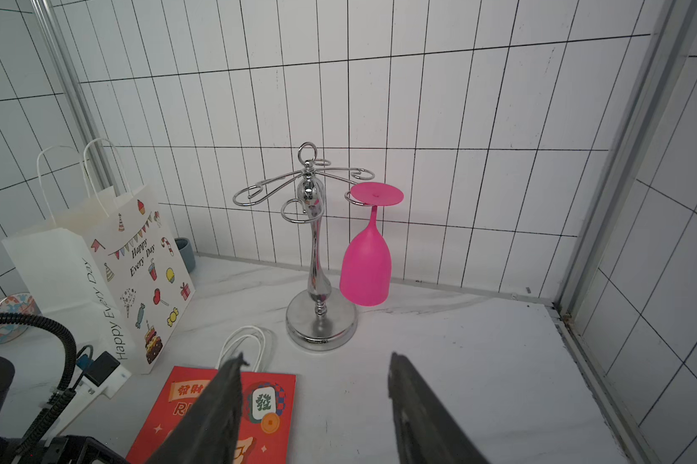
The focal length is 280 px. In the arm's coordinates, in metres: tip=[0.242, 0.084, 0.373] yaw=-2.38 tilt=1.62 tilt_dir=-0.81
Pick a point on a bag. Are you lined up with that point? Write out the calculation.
Bag: at (279, 440)
Where the gripper would land, going straight down: below the image
Gap right in the image ≈ -0.067 m
Gap up in the image ≈ 0.172 m
Image right, in the arm's axes = (cos(yaw), sin(yaw)) = (cos(-2.38), sin(-2.38)) = (-0.724, -0.690)
Image up, in the arm's axes = (-sin(yaw), cos(yaw)) = (0.690, -0.724)
Move = gap right × image right + gap up × image up = -0.067 × (-0.724, -0.690) + 0.172 × (0.690, -0.724) = (0.167, -0.078) m
New position = tip + move = (0.242, 0.084) + (0.167, -0.078) = (0.409, 0.006) m
Length of the move = √(0.167² + (-0.078)²) = 0.184 m
Lined up (within 0.02 m)? 0.184 ≥ 0.02, so no
